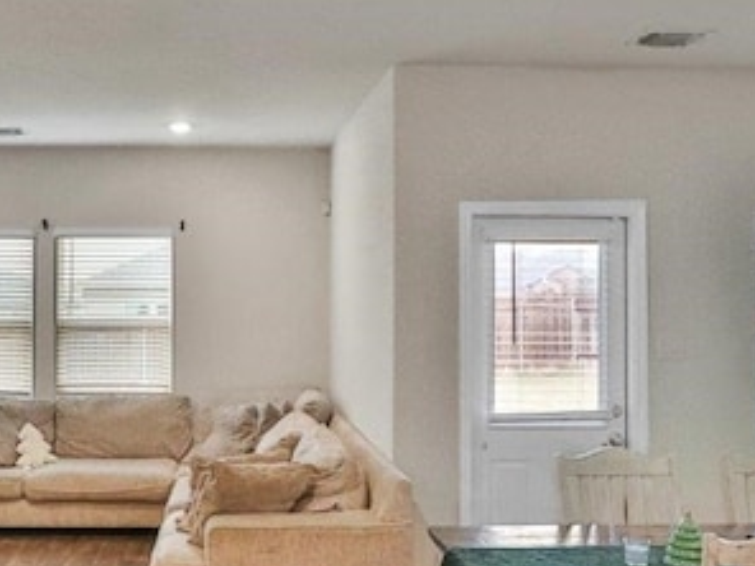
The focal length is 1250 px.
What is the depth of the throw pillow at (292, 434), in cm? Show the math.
Opposite edges: (258, 453), (303, 412)
True span ≈ 35.6 cm
Span in the image = √((303 - 258)² + (453 - 412)²) = 61 px
Distance = focal length × true span / span in the image = 1250 × 35.6 / 61 = 729.5 cm
